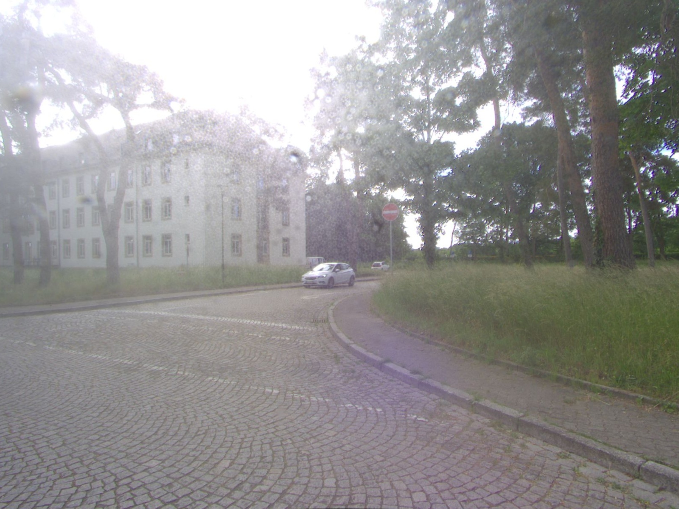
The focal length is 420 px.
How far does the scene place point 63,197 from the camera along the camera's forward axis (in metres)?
50.8

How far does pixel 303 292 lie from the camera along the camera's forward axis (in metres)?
20.5

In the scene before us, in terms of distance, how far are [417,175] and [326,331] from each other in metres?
13.5

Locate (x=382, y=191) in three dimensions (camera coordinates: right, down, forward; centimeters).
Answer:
(222, -309, 2120)

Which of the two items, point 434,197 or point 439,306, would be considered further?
point 434,197

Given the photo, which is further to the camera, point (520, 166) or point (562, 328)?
point (520, 166)

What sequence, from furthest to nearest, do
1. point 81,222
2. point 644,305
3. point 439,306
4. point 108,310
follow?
point 81,222
point 108,310
point 439,306
point 644,305

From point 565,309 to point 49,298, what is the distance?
17.0 metres

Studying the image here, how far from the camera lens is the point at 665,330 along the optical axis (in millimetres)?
4884

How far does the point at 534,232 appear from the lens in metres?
44.1

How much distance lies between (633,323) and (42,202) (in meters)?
20.5

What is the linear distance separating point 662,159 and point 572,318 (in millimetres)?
40438

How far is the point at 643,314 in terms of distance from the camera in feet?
18.2

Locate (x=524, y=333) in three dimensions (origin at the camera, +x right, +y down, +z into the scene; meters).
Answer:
(2.77, 1.14, 6.20)

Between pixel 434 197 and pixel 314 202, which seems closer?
pixel 434 197

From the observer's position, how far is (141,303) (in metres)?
16.1

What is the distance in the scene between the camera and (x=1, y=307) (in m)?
14.0

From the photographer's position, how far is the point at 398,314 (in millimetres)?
9754

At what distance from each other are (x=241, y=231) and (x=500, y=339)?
128ft

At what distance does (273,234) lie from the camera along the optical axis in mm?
47779

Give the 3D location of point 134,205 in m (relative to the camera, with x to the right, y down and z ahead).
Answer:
(-21.54, -4.96, 44.07)

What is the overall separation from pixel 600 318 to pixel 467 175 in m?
11.8

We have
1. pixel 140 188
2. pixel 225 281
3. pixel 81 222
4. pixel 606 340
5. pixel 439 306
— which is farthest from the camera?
pixel 81 222
